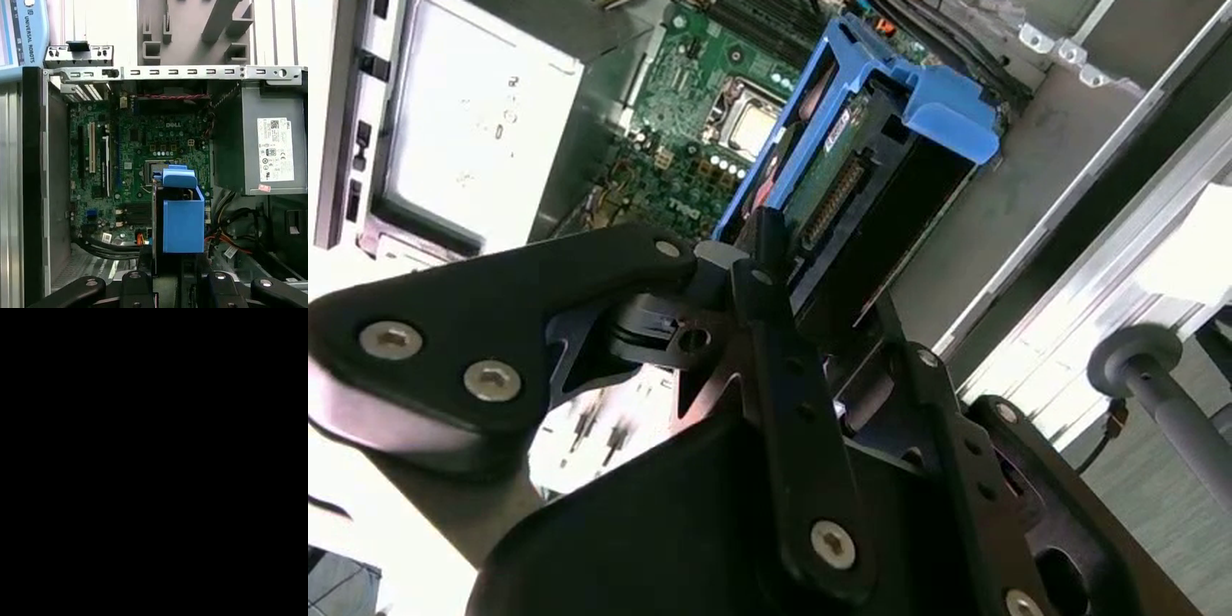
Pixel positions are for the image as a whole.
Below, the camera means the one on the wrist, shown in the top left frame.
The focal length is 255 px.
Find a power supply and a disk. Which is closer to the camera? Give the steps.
Power supply: at (260, 148), depth ~ 30.9 cm
Disk: at (183, 218), depth ~ 12.0 cm
Depths: 12.0 < 30.9
Closer to the camera: disk
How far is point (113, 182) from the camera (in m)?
0.39
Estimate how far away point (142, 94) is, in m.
0.31
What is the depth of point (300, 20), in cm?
48.2
